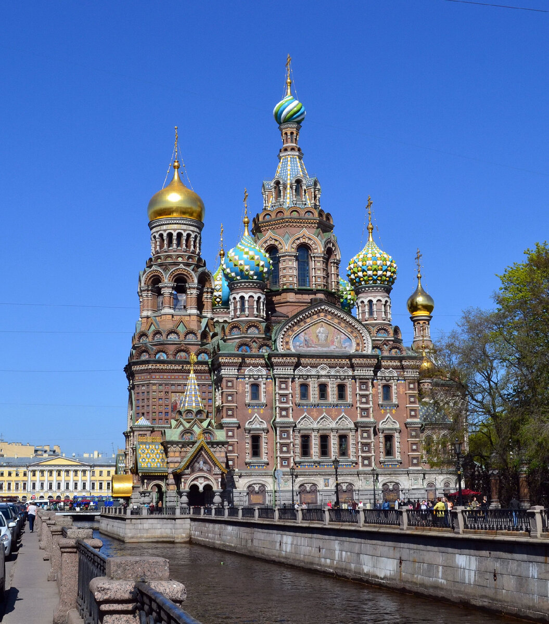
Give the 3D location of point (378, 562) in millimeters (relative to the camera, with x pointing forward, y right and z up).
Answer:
(22672, 2860, -6921)

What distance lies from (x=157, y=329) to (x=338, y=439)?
13444 mm

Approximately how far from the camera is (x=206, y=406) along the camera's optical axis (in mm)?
50844

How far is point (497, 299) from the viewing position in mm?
32906

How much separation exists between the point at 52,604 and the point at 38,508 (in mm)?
31386

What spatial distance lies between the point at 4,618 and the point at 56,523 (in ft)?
16.8

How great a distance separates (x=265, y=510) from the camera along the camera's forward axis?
3241 cm

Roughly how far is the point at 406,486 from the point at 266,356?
11.3 meters

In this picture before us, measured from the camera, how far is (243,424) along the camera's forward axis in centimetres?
4750

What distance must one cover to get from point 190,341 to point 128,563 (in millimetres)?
45295

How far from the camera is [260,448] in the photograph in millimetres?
47531

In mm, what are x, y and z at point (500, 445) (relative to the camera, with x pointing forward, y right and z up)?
(30812, 8478, -5030)

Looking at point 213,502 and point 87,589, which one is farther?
point 213,502

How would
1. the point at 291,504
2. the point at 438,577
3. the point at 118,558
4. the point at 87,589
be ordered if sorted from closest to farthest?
the point at 118,558 → the point at 87,589 → the point at 438,577 → the point at 291,504

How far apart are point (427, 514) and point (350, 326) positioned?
94.7 feet

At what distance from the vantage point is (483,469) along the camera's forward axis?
4159 centimetres

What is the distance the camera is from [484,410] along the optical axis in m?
32.4

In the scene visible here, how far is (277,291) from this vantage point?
5384cm

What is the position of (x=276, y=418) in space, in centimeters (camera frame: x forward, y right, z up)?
(4753, 12, -619)

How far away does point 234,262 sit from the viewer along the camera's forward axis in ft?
165

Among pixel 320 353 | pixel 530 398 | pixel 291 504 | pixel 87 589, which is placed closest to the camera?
pixel 87 589

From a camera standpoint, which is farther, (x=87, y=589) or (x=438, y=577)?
(x=438, y=577)

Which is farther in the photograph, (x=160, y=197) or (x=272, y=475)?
(x=160, y=197)
